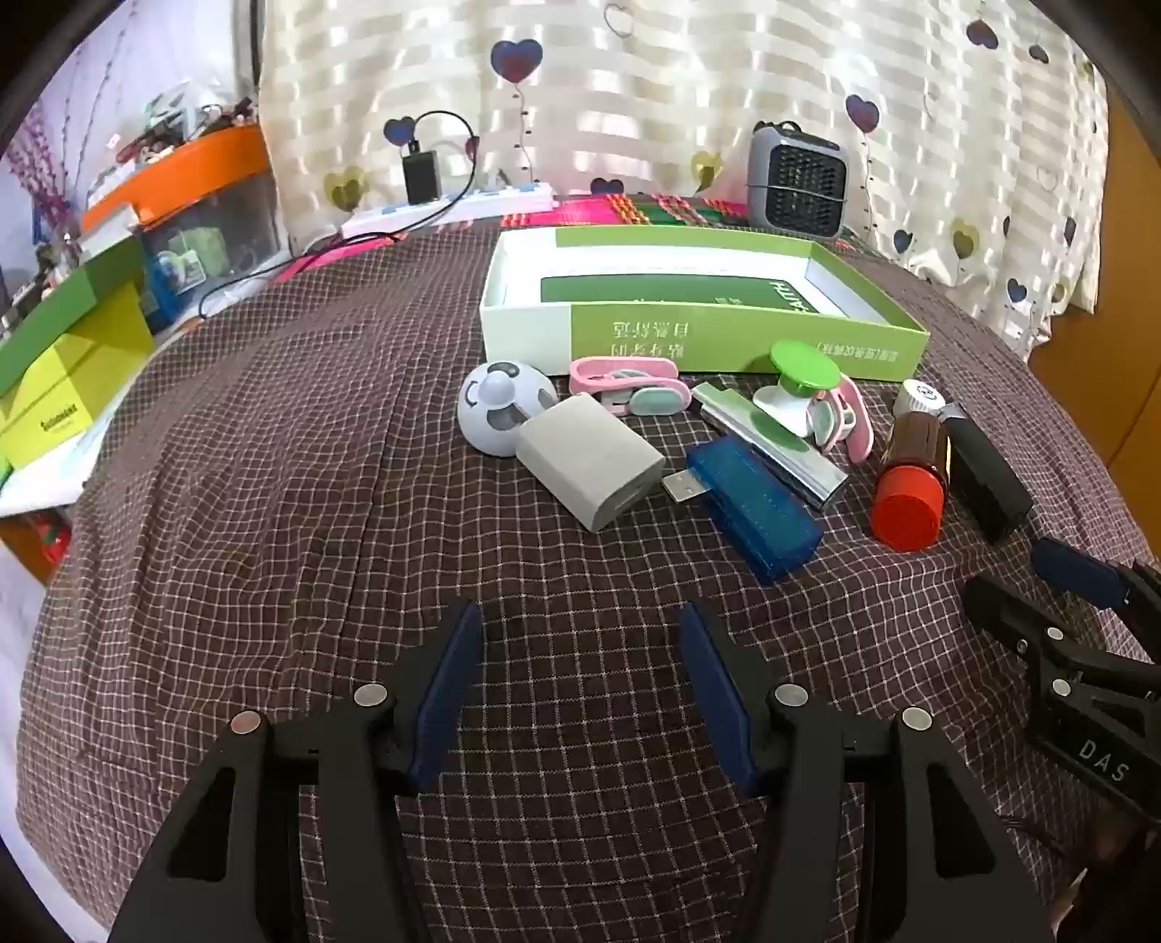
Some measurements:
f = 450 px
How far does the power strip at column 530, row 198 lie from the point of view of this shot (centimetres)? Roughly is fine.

42 cm.

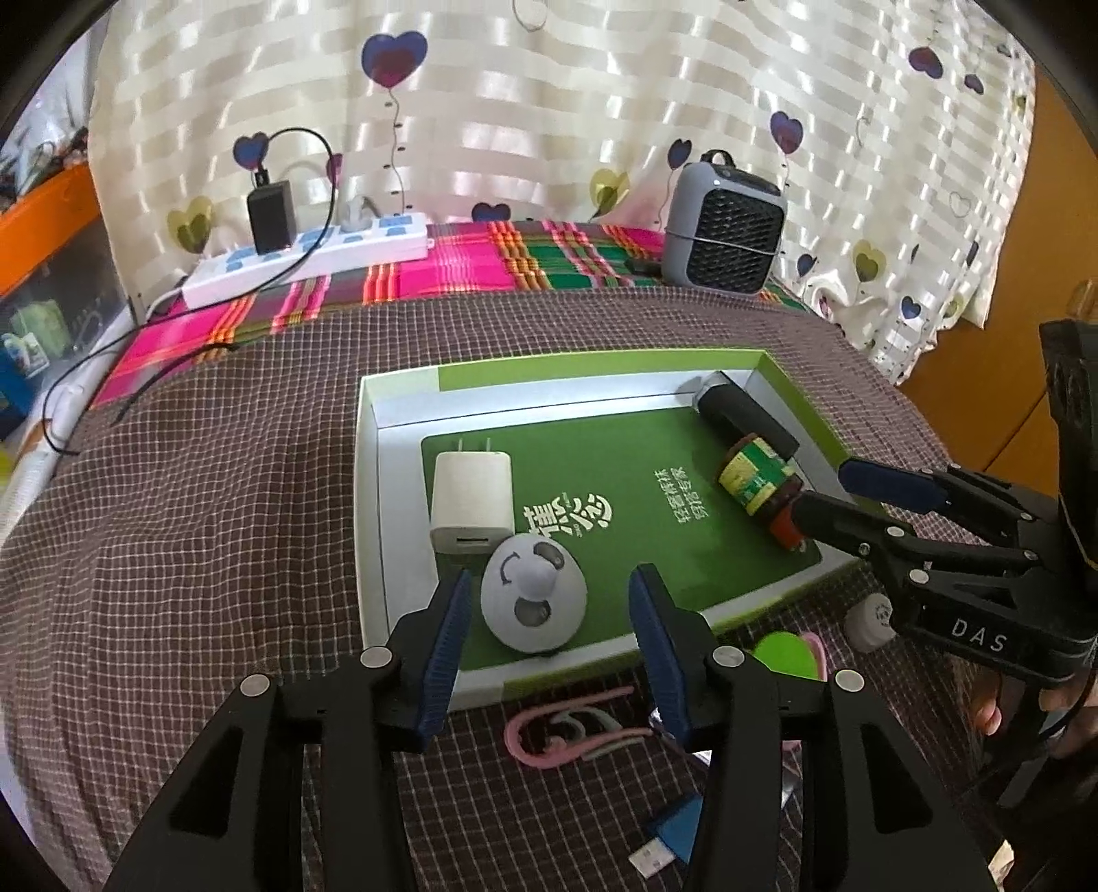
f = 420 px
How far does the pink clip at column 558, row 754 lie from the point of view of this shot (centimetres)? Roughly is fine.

11 cm.

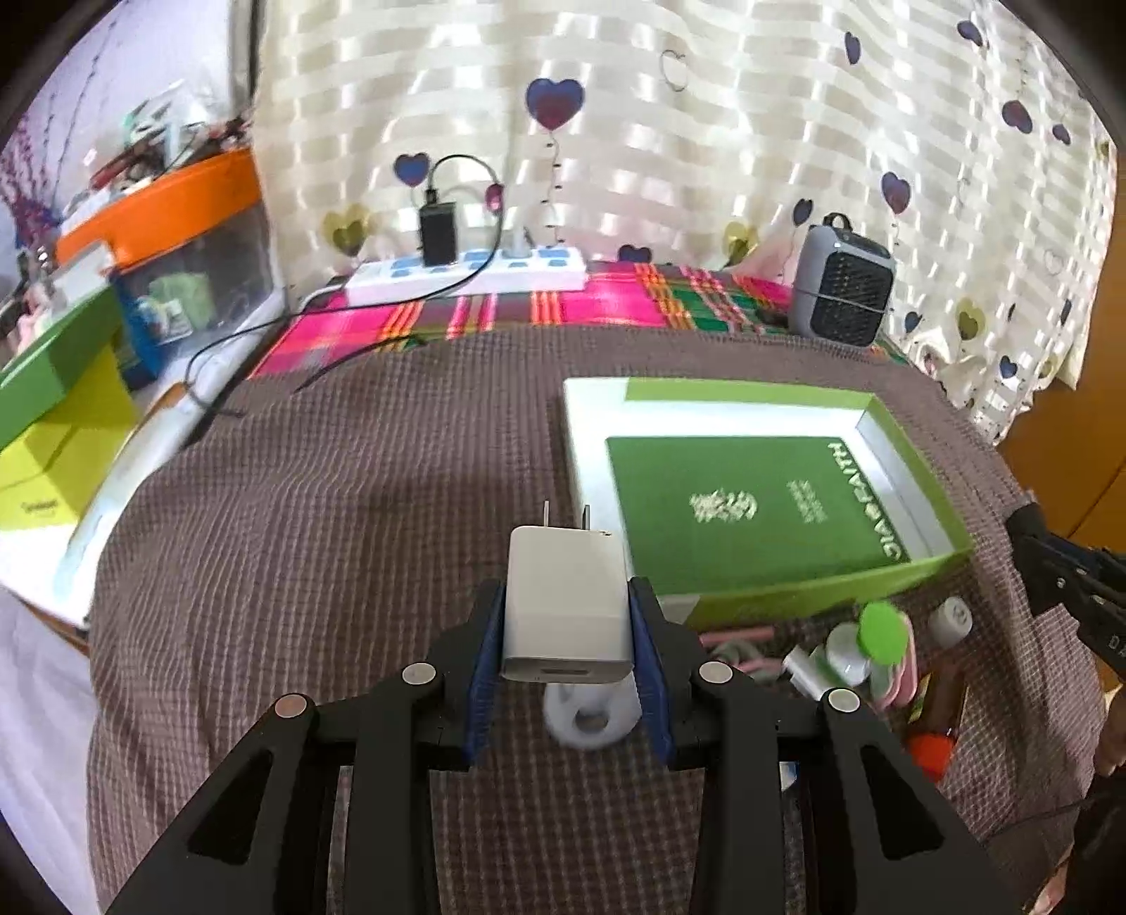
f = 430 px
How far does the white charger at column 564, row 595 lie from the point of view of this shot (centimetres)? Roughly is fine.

10 cm.

